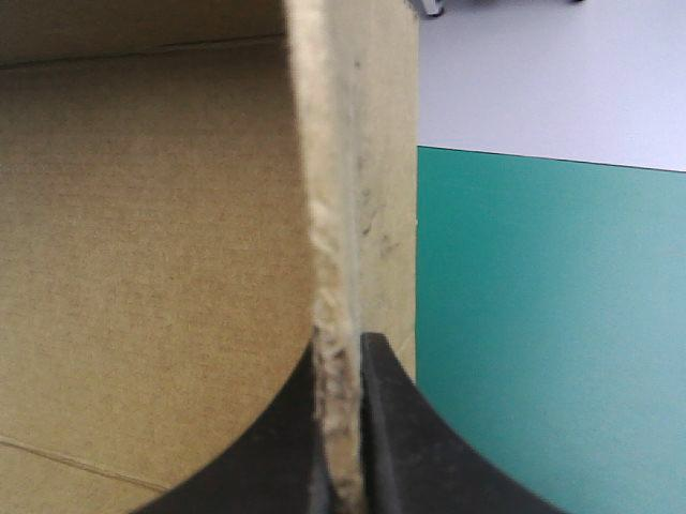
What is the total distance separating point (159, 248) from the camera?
0.221 m

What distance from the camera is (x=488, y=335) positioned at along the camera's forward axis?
1.667ft

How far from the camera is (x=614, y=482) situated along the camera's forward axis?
1.332ft

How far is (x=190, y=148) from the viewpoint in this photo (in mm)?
210

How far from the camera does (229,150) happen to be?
0.669 ft

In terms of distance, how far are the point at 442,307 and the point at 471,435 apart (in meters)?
0.127

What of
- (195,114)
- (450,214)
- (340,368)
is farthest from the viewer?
(450,214)

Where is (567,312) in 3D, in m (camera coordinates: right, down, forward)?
(0.207, 0.074, 0.489)

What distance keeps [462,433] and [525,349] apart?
95mm

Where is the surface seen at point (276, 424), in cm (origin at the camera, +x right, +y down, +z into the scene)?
(-1.0, 2.9, 8.1)

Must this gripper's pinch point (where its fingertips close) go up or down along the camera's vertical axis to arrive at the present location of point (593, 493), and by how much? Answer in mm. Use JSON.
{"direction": "down", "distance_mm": 167}

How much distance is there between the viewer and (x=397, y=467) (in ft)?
0.229

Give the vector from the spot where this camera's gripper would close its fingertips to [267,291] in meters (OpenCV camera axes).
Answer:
(-0.031, -0.009, 0.086)

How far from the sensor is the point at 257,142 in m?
0.200

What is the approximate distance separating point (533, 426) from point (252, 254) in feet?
1.144

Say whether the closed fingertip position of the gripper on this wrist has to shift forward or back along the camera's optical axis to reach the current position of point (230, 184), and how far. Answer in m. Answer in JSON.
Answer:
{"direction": "forward", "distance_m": 0.084}

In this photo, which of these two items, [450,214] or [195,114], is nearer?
[195,114]

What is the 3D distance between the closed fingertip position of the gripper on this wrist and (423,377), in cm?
41.2

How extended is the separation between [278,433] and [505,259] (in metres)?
0.498

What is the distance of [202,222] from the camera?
8.37 inches

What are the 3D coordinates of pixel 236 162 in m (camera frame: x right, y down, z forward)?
(-0.041, -0.027, 0.204)

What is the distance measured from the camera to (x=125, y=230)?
8.91 inches

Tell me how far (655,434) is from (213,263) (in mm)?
382

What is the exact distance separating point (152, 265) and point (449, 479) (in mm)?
183

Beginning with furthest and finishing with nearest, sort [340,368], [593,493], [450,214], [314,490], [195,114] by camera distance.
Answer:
[450,214] → [593,493] → [195,114] → [340,368] → [314,490]

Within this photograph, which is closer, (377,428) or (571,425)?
(377,428)
